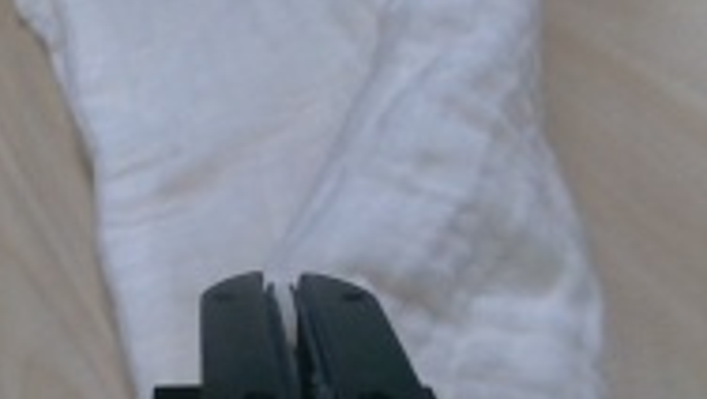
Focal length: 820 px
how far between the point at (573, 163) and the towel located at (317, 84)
Around 2.5 inches
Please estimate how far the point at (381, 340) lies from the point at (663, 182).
Around 4.6 inches
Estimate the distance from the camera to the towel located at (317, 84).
Around 8.4 inches
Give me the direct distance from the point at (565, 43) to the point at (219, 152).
Around 3.5 inches
